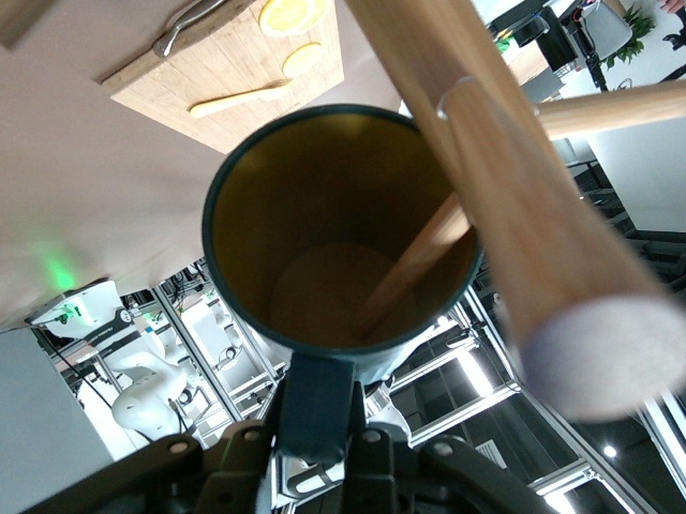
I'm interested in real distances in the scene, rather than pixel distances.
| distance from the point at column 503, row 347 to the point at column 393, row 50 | 1.798 m |
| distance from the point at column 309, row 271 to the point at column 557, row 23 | 1.264 m |
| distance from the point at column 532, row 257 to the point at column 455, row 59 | 0.046 m |
